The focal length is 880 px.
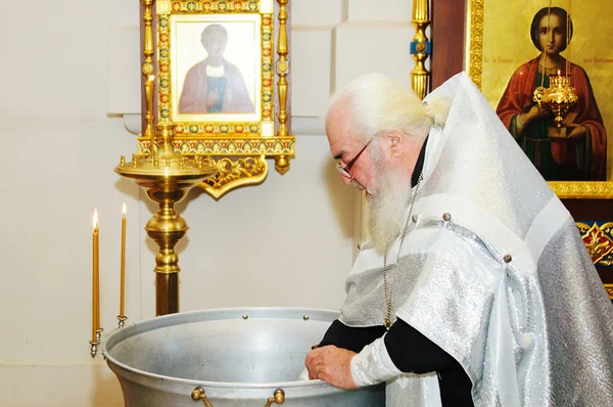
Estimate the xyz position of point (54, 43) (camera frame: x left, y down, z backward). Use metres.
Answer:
(1.00, -0.64, -3.48)

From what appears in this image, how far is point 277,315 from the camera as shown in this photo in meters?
2.29

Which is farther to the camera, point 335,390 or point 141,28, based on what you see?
point 141,28

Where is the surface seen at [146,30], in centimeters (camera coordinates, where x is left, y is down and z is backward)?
(60, -65, -331)

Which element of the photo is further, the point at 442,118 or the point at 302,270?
the point at 302,270

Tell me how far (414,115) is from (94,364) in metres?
2.15

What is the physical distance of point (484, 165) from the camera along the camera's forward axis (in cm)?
192

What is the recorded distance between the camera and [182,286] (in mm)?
3611

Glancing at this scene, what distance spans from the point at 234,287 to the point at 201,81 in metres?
0.86

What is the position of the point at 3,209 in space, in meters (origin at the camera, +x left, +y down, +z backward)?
(1.23, 0.02, -3.56)

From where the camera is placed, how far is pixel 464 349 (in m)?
1.78

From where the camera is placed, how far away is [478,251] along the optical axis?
6.00 ft

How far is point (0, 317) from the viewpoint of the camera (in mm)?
3617

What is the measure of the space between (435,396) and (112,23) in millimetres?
2153

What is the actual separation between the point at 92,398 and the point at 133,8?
1.58 metres

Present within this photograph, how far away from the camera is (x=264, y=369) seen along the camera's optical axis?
233cm

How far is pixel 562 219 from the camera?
201 centimetres

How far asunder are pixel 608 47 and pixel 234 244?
162cm

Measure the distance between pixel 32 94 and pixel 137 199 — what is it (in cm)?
59

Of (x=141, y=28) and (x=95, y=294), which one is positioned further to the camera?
(x=141, y=28)

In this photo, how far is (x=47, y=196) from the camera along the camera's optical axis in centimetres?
356
